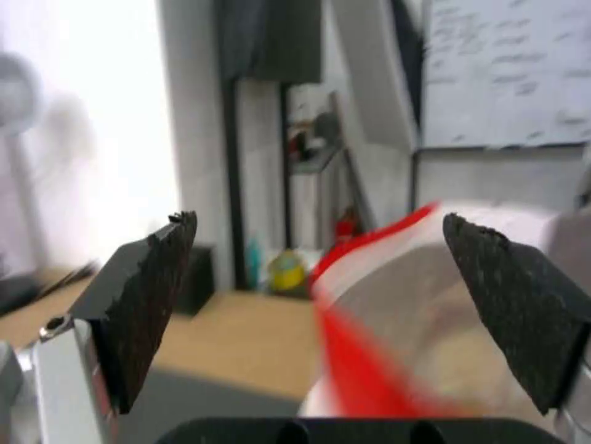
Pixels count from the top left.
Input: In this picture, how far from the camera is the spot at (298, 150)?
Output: 2.043 metres
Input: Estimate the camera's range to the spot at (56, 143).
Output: 0.849 metres
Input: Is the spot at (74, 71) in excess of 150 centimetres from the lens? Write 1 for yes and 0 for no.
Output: 0
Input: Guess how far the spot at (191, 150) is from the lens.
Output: 0.826 metres
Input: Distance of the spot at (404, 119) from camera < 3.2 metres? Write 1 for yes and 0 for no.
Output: 1
